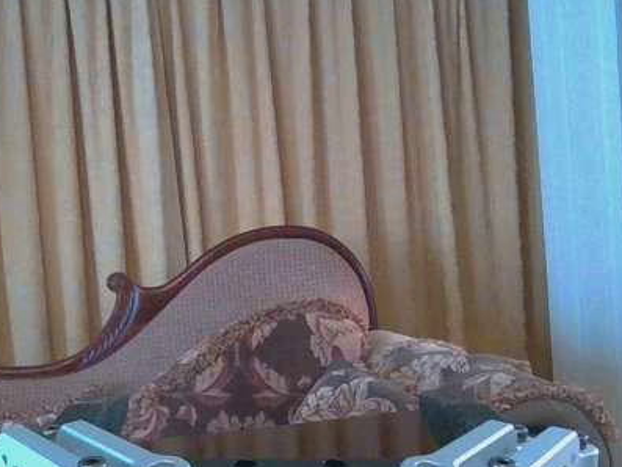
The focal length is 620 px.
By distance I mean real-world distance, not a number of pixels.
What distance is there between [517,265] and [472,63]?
0.912 metres

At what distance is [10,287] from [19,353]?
0.259m

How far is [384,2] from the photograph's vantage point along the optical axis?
2704mm

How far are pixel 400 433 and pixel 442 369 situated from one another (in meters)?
0.699

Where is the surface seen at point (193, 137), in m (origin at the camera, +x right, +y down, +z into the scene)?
(-0.477, -0.390, 2.463)

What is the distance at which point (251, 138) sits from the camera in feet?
8.335

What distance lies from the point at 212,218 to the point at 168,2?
0.886m

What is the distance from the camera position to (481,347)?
2733mm

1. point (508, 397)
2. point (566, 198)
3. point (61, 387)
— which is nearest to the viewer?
point (508, 397)

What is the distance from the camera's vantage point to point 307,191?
258.9 cm

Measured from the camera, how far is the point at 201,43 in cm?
248.8

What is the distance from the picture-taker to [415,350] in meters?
1.618

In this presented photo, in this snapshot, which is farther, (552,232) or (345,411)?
(552,232)

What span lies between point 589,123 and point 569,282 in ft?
1.794

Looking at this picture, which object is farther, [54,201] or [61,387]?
[54,201]

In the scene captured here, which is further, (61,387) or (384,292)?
(384,292)

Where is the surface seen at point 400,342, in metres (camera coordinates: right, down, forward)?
(0.246, 0.304, 1.728)

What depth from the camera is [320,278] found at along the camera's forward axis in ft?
6.352

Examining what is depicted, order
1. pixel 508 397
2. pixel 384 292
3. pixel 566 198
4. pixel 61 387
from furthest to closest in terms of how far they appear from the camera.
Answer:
pixel 384 292 → pixel 566 198 → pixel 61 387 → pixel 508 397

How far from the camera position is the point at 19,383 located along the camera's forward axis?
5.680ft

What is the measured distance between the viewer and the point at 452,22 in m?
2.780

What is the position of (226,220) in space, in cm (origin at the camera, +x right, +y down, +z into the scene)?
(-35.2, -5.5, 252.6)

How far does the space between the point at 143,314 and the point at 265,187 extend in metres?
0.866
